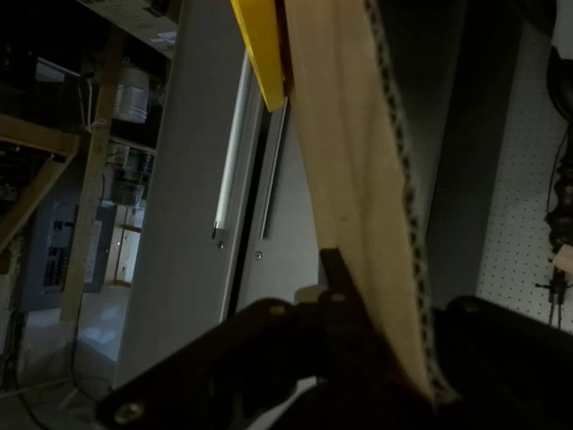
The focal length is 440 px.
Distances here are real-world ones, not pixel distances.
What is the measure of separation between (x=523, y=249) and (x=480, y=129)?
37.8 cm

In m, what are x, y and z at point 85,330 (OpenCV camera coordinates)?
(-1.596, 0.918, 3.417)

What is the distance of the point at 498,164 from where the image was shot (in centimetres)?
132.5

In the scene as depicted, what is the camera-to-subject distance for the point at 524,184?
128.4 cm

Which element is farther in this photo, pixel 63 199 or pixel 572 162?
pixel 63 199

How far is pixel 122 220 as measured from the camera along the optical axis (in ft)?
10.833

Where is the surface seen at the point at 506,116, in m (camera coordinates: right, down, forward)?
(0.649, -0.292, 1.323)

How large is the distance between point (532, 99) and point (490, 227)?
1.259 ft

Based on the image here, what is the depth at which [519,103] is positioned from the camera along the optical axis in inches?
51.50

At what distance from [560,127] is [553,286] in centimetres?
43.9

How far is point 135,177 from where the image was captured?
301.5cm

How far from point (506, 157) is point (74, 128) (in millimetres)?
1989

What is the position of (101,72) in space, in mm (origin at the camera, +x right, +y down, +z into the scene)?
(-979, -754, 2289)

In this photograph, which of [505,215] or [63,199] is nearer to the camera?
[505,215]

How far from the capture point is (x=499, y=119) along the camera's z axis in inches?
52.46

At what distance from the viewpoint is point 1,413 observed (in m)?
2.820

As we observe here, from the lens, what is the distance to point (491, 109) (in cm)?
134.6

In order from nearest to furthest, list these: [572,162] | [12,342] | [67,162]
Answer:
[572,162] → [67,162] → [12,342]

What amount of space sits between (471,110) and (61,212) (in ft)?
7.846

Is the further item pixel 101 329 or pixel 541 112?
pixel 101 329

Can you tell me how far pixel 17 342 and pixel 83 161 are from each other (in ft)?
4.744

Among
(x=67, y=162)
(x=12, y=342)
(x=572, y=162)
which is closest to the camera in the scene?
(x=572, y=162)

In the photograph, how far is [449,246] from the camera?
1.380 m
